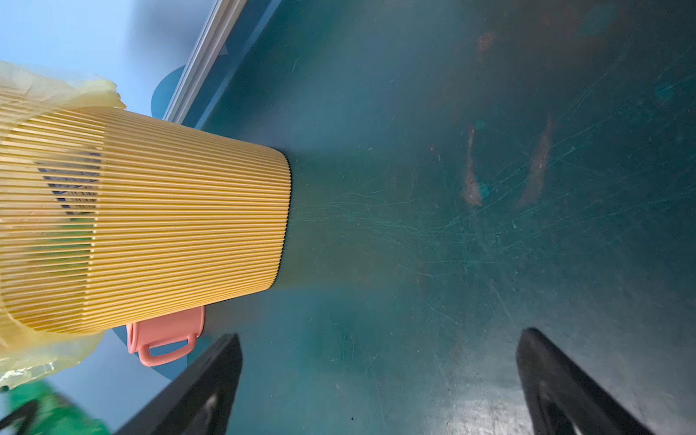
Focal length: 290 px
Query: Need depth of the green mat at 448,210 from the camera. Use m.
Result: 0.228 m.
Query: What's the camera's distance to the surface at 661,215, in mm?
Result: 136 mm.
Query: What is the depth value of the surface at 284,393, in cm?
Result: 41.6 cm.
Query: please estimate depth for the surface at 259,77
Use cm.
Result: 51.9 cm.
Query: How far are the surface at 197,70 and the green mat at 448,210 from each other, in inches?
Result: 20.8 in.
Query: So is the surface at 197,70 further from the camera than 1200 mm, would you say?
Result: Nope.
